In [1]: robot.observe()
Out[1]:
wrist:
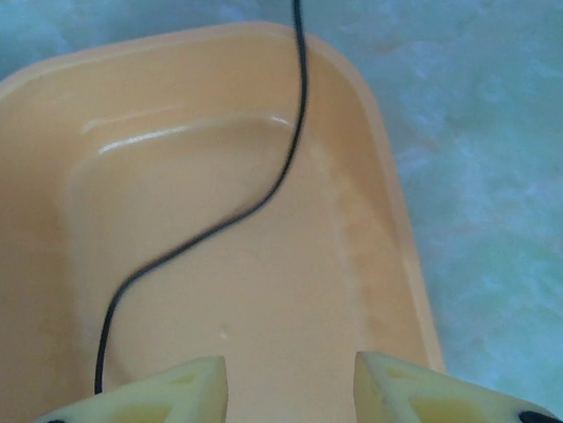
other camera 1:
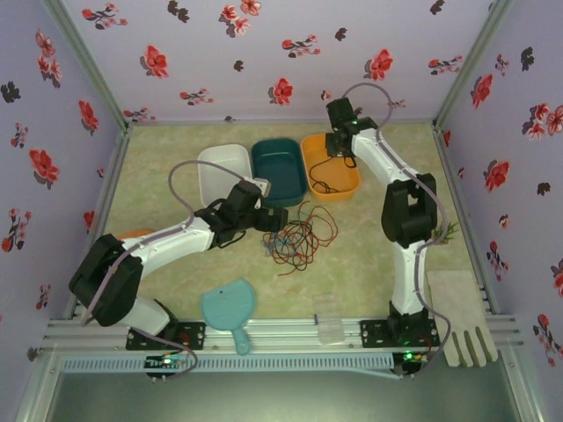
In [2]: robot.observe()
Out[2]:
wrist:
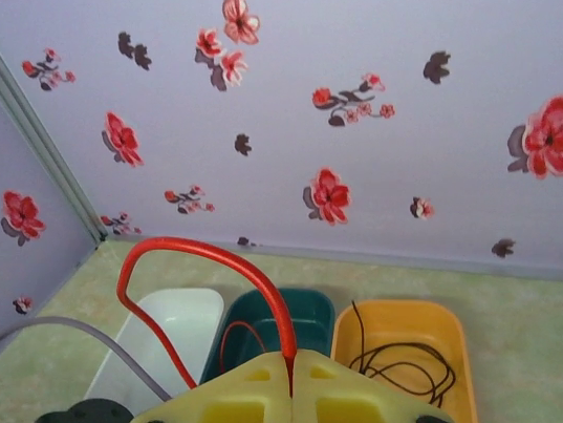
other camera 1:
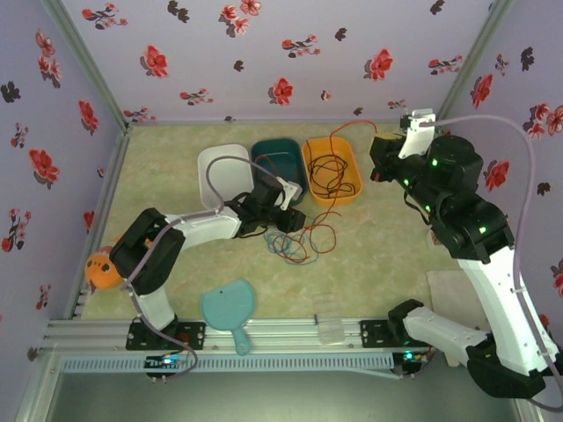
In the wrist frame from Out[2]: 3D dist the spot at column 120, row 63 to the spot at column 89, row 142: 22.2 cm
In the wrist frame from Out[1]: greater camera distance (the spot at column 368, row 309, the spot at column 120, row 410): the spot at column 368, row 309
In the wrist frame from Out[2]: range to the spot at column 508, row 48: 48.4 cm
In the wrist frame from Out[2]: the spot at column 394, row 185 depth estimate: 65.6 cm
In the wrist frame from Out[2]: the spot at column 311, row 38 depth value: 55.9 cm
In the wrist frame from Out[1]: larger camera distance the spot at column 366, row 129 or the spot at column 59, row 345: the spot at column 59, row 345
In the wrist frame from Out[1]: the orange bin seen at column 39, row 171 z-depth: 18.3 cm
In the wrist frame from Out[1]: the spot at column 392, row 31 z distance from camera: 23.0 cm
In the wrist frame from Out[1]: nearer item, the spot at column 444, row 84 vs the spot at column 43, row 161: the spot at column 43, row 161
